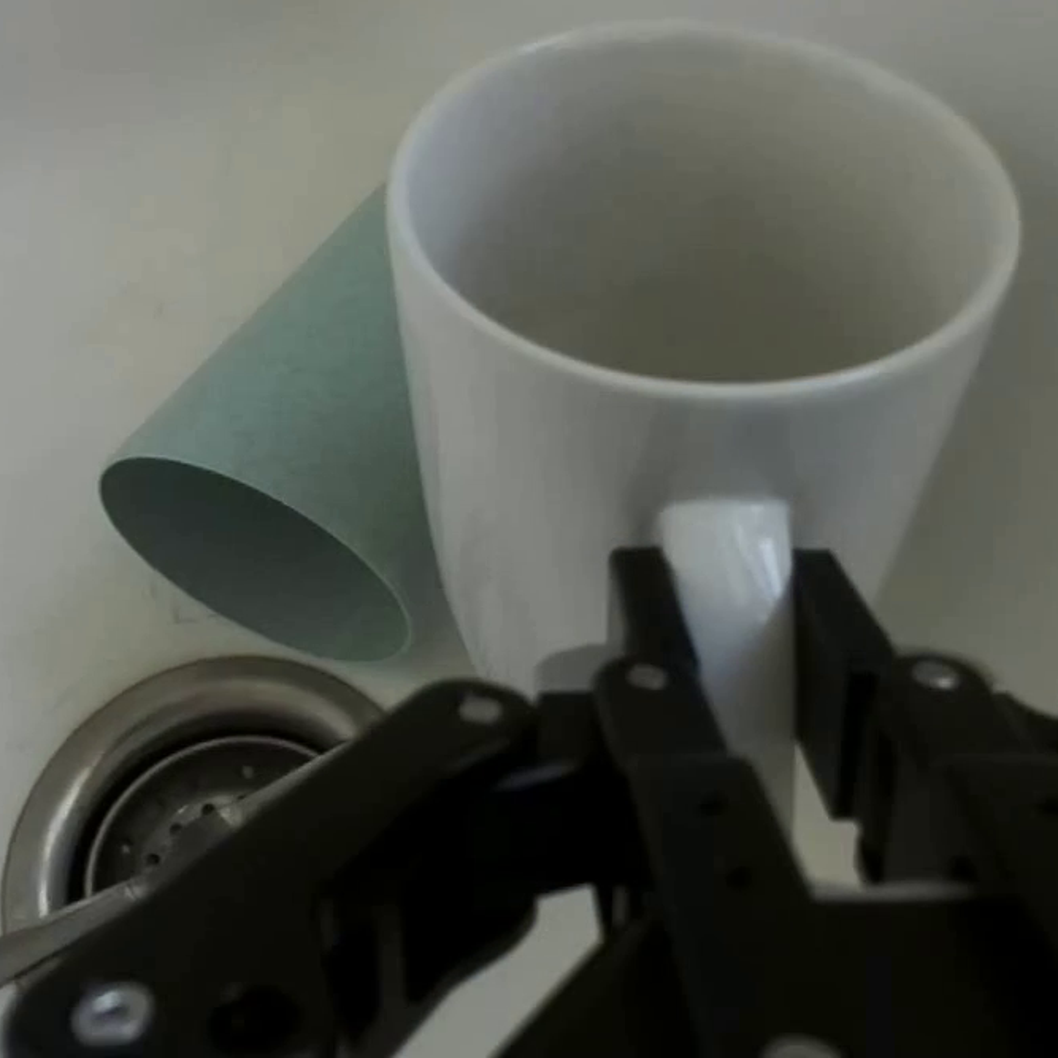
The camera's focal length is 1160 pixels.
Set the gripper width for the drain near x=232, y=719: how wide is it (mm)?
About 40 mm.

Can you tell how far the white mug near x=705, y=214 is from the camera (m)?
About 0.204 m.

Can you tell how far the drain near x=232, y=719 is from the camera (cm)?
About 31.7 cm.

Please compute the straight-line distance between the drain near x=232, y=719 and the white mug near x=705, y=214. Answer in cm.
About 19.3 cm.

